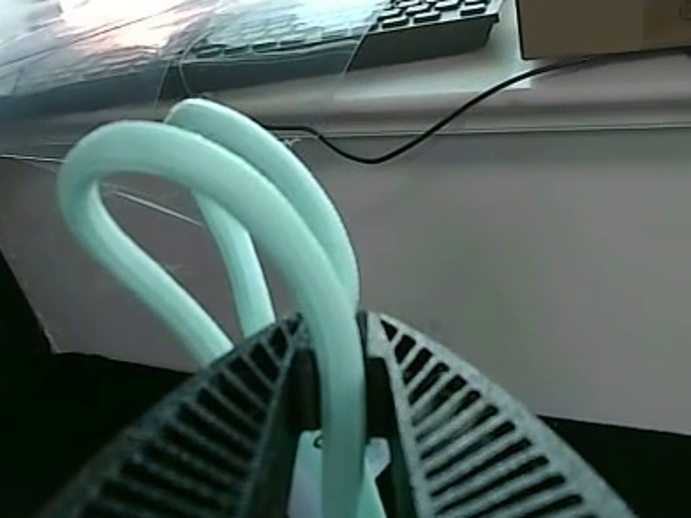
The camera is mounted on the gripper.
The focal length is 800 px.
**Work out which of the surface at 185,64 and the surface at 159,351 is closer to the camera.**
the surface at 185,64

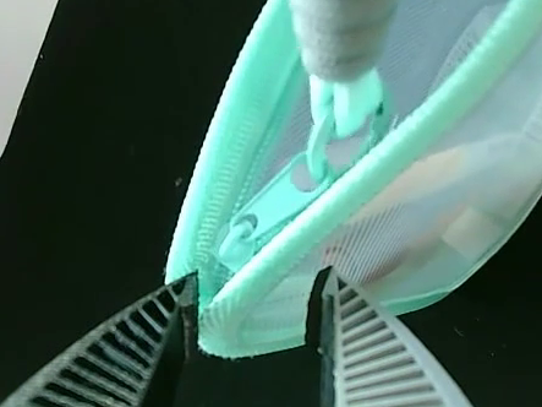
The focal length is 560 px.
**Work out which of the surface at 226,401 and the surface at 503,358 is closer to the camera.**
the surface at 503,358

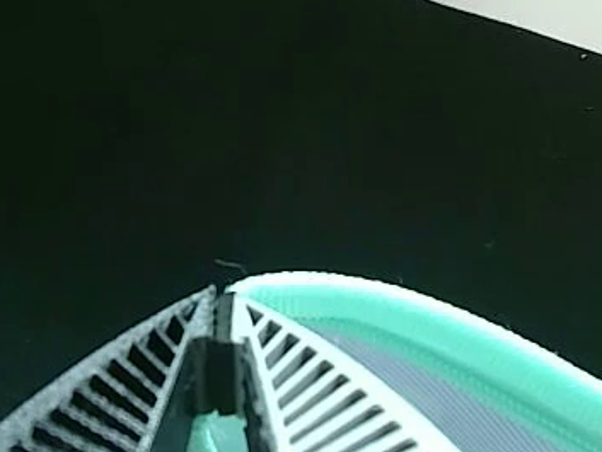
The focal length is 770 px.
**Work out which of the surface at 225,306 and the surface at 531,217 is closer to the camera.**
the surface at 225,306

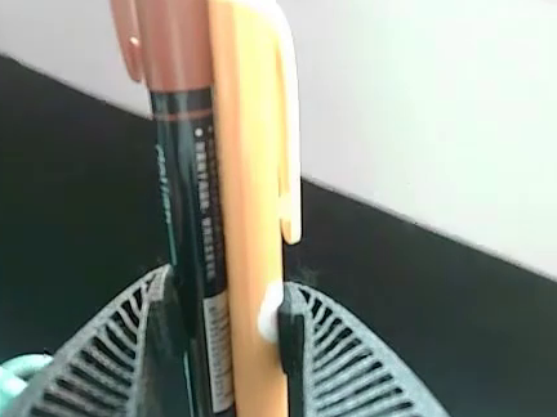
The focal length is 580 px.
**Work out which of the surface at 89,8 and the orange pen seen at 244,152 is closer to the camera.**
the orange pen seen at 244,152

